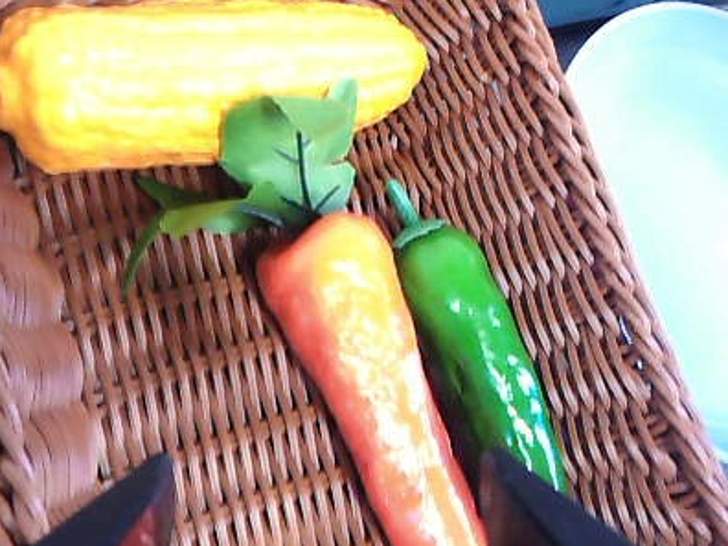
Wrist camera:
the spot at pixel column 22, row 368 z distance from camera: 18.4 centimeters
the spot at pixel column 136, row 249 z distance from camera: 24.0 centimeters
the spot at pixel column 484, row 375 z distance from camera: 25.2 centimeters
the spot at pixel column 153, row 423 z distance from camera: 23.7 centimeters
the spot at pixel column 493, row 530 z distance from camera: 11.5 centimeters
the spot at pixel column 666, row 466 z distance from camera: 25.7 centimeters
